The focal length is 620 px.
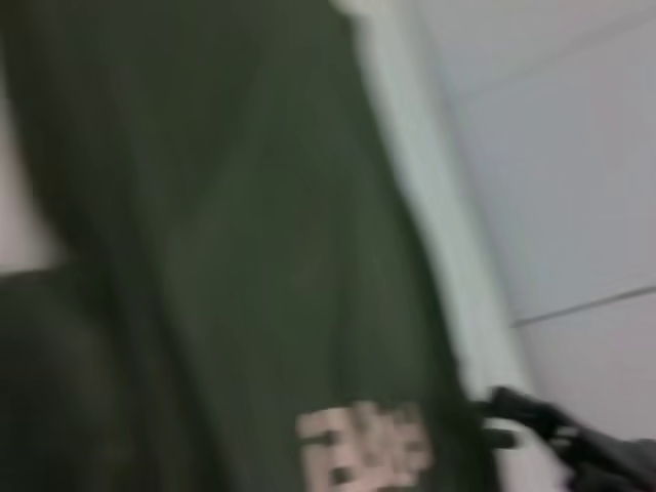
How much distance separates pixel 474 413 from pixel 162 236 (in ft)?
1.214

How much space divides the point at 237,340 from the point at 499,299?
0.582 meters

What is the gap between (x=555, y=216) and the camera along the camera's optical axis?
0.939m

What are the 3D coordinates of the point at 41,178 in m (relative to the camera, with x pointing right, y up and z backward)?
(-0.100, 0.025, -0.225)

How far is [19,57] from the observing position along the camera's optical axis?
0.234 m

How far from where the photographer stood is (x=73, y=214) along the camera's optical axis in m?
0.231

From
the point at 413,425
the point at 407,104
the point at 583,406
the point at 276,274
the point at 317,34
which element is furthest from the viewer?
the point at 583,406

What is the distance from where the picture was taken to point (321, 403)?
1.110ft

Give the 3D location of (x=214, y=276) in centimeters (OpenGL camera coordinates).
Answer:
(-4.9, -1.2, -28.8)

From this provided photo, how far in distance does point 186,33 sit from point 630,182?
0.755 meters

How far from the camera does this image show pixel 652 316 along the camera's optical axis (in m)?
0.853

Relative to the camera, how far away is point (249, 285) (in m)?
0.312

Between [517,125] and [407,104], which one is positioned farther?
[517,125]

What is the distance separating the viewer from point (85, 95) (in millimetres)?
255

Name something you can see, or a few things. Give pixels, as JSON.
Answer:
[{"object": "lettering", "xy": [359, 451]}]

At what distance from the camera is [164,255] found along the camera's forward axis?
0.853ft

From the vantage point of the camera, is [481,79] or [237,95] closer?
[237,95]

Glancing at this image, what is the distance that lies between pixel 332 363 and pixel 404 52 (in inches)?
21.40
